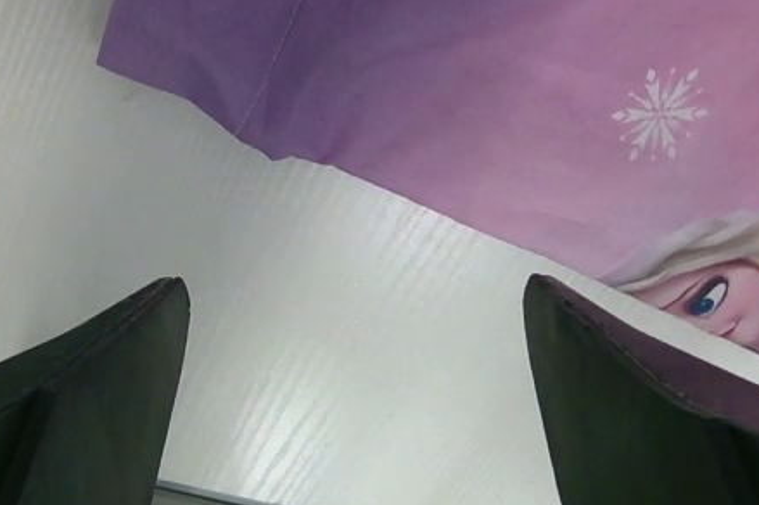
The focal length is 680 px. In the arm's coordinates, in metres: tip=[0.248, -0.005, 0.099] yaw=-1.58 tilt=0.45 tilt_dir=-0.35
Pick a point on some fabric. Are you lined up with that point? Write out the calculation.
Fabric: at (580, 18)
Where the gripper would land: (317, 157)
Gap right in the image ≈ 0.084 m
Gap up in the image ≈ 0.043 m
Image right, in the arm's axes = (cos(yaw), sin(yaw)) = (cos(-1.58), sin(-1.58)) = (-0.009, -1.000)
Image up, in the arm's axes = (-sin(yaw), cos(yaw)) = (1.000, -0.009)
Move = gap right × image right + gap up × image up = 0.084 × (-0.009, -1.000) + 0.043 × (1.000, -0.009) = (0.042, -0.084) m
Target = tip + move = (0.248, -0.005) + (0.042, -0.084) = (0.290, -0.089) m
Length of the move = √(0.042² + (-0.084)²) = 0.094 m
Lined up (within 0.02 m)? 0.094 ≥ 0.02, so no
